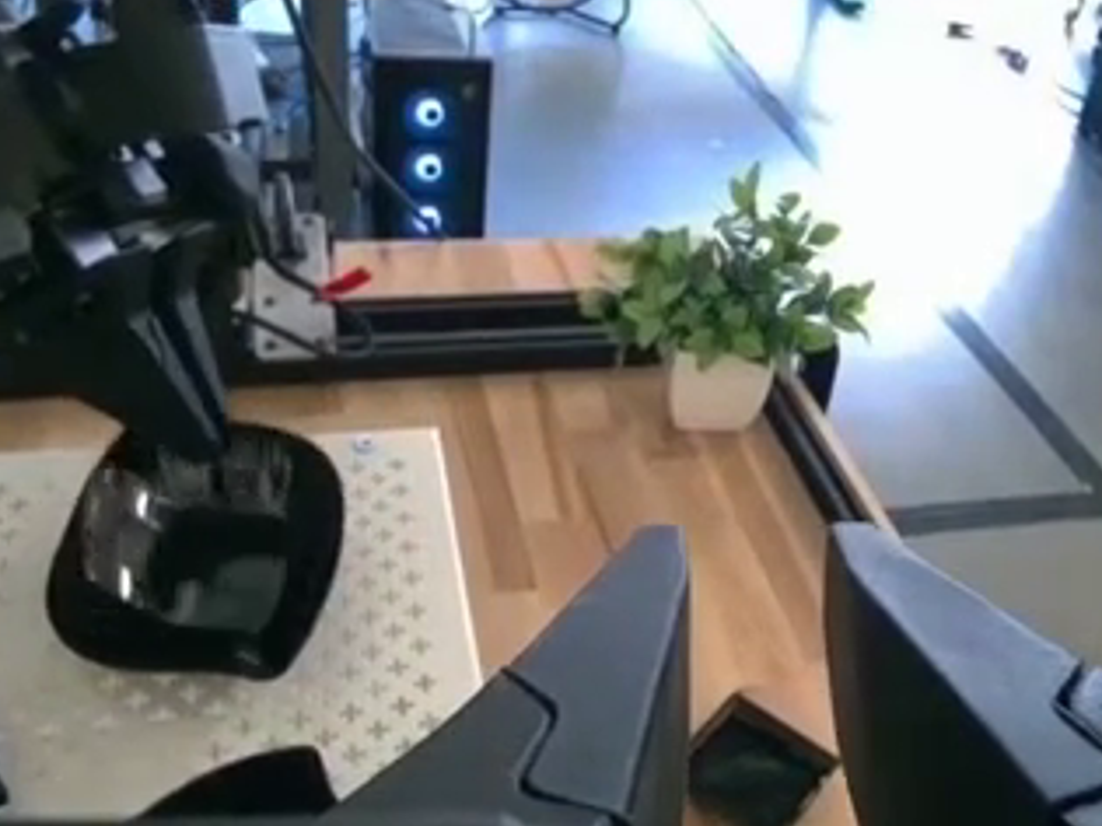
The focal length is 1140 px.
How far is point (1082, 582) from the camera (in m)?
1.962
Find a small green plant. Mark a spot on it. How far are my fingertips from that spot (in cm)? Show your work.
Where the fingertips would meet: pixel (784, 585), depth ≈ 10.9 cm
Small green plant: pixel (722, 292), depth ≈ 68.2 cm
Forward = object depth - fingertip depth = 68.2 - 10.9 = 57.3 cm
Right of the fingertips ≈ 1.9 cm
Down from the fingertips ≈ -7.7 cm
Distance = sqrt(forward^2 + right^2 + down^2) = sqrt(57.3^2 + 1.9^2 + (-7.7)^2) = 57.8 cm
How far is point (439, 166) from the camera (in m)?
2.316
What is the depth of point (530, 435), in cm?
73.5
